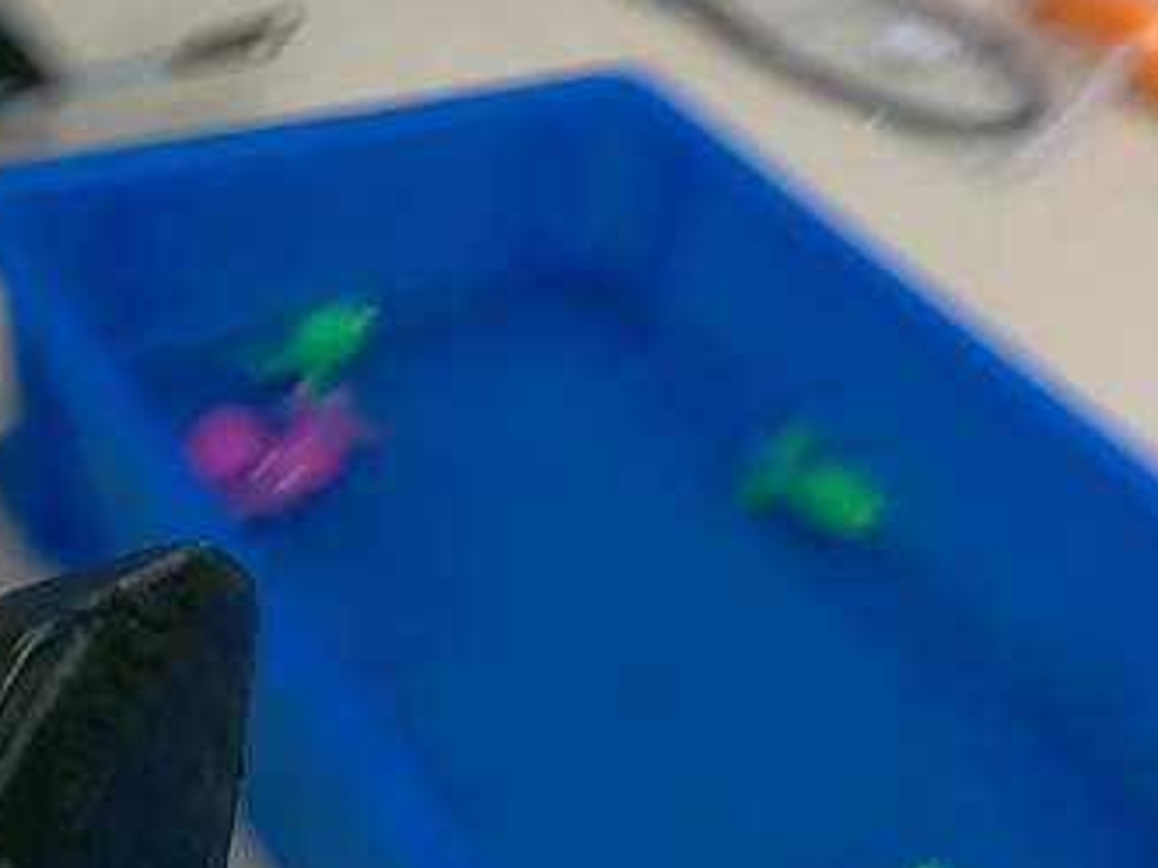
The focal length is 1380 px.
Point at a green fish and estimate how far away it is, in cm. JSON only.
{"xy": [823, 491], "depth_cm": 35.7}
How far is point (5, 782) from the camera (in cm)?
6.3
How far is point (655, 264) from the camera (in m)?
0.395
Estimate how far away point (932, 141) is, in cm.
61.8
